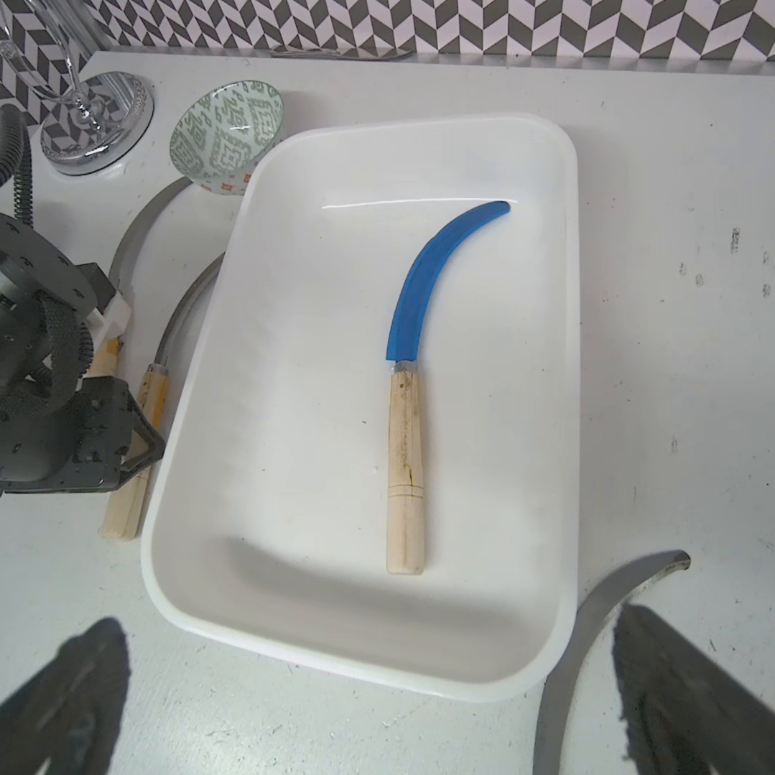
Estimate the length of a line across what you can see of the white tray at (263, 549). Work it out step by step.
Actual size: about 35.7 cm
Edge pixels: (359, 677), (363, 126)
Size in pixels = sqrt((363 - 359)^2 + (677 - 126)^2) = 551 px
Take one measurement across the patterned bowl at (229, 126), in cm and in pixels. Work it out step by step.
Actual size: about 11.3 cm
Edge pixels: (195, 181), (261, 82)
Size in pixels = sqrt((261 - 195)^2 + (181 - 82)^2) = 119 px
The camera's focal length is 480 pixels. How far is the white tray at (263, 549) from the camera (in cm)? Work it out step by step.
Depth = focal length * actual size / size in pixels = 480 * 35.7 / 551 = 31.1 cm
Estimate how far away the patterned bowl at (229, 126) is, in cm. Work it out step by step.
Depth = focal length * actual size / size in pixels = 480 * 11.3 / 119 = 45.6 cm
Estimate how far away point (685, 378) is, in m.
0.320
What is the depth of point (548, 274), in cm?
35.9
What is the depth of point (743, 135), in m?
0.384
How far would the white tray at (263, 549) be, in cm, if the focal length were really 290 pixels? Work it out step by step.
Depth = focal length * actual size / size in pixels = 290 * 35.7 / 551 = 18.8 cm
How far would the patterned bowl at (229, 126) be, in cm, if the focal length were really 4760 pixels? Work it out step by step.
Depth = focal length * actual size / size in pixels = 4760 * 11.3 / 119 = 452.0 cm
